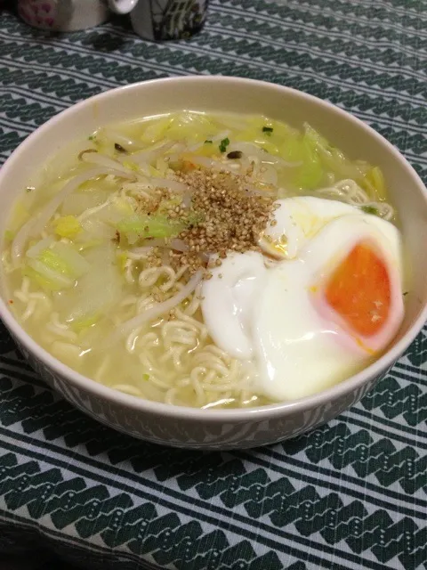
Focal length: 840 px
Prompt: From where this photo was taken, how far away is the poached egg @ (309, 297)? No need to be exact. Reply in plain English.
Response: The depth of the poached egg @ (309, 297) is 327 mm.

Prompt: In this picture, how far from the camera is the orange egg yolk @ (361, 290)? No need to be exact. Reply in plain English.
Response: In this image, the depth of the orange egg yolk @ (361, 290) is roughly 331 mm.

Prompt: distance camera the point at (135, 362)
No need to be exact. Reply in plain English.
Response: The depth of the point at (135, 362) is 322 mm.

